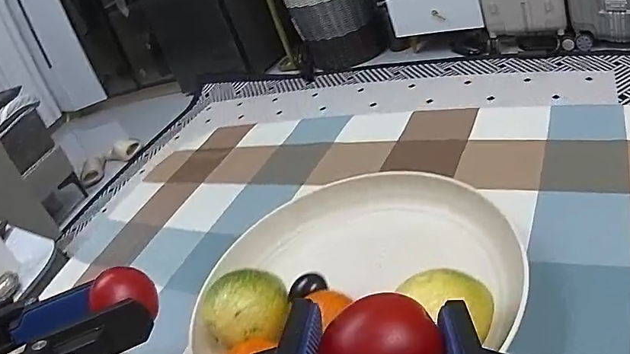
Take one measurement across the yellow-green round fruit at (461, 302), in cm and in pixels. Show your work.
Physical size: about 4.2 cm
Edge pixels: (409, 278), (493, 317)
Apparent size = sqrt((493 - 409)^2 + (317 - 278)^2) = 93 px
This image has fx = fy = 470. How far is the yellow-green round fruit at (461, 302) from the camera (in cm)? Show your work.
Depth = focal length * physical size / apparent size = 470 * 4.2 / 93 = 21.2 cm
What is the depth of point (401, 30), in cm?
167.1
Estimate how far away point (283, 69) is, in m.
2.009
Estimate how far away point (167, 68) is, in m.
2.291
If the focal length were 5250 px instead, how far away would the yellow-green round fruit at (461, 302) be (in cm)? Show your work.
Depth = focal length * physical size / apparent size = 5250 * 4.2 / 93 = 237.1 cm
